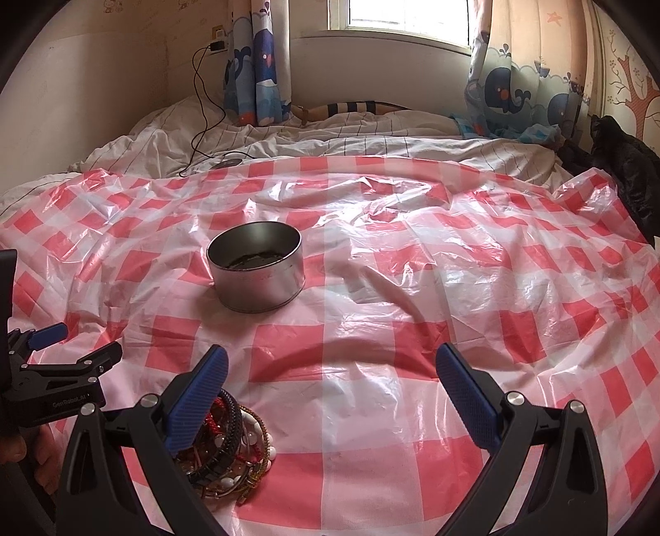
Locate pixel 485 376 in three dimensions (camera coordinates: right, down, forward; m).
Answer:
(0.059, 0.038, 0.078)

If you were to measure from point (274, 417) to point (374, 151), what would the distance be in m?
0.619

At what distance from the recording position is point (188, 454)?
12.2 cm

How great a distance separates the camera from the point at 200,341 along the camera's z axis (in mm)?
194

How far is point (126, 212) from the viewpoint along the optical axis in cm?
38.4

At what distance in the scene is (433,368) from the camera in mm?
186

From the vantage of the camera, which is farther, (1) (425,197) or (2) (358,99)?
(2) (358,99)

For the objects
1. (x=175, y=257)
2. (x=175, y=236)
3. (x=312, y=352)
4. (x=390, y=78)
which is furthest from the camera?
(x=390, y=78)

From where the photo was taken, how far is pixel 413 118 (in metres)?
0.763

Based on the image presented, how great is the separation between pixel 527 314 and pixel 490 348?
76 mm

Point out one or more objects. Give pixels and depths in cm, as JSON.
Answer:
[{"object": "crinkled red-and-white checked plastic sheet", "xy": [371, 330], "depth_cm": 20.3}]

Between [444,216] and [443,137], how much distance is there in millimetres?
523

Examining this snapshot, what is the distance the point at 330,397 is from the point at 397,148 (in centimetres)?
61.2

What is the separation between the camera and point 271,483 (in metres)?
0.118

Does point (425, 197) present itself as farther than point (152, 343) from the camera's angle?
Yes

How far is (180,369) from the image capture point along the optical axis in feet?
0.590

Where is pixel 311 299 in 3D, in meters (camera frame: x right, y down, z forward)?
(-0.019, 0.021, 0.242)

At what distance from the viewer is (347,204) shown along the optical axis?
38.8 centimetres
